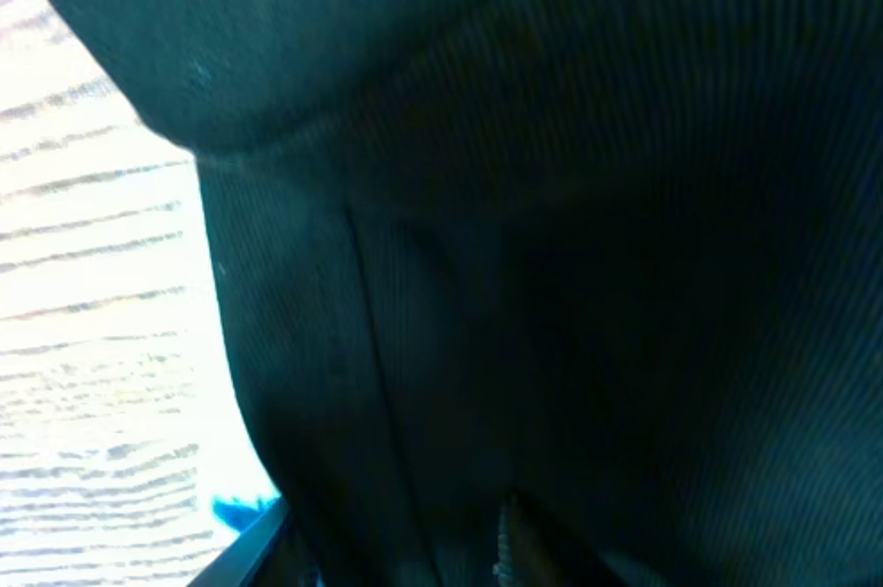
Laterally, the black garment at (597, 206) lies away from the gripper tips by 1.1 inches to the right.
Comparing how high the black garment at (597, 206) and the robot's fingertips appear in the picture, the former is higher.
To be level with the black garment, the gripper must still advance 0.6 inches.
